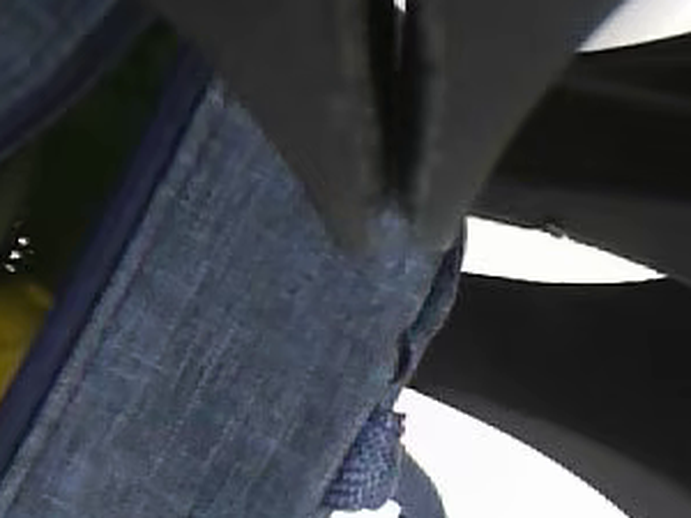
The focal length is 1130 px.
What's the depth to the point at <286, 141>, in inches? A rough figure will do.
4

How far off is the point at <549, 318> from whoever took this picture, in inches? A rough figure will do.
9

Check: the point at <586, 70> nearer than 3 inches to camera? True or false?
False.

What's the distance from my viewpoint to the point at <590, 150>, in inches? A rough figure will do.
6

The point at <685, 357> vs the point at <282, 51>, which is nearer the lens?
point at <282, 51>

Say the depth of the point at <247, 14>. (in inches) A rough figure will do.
3

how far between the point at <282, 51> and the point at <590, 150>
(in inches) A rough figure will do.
3

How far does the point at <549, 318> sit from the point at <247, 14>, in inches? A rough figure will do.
6

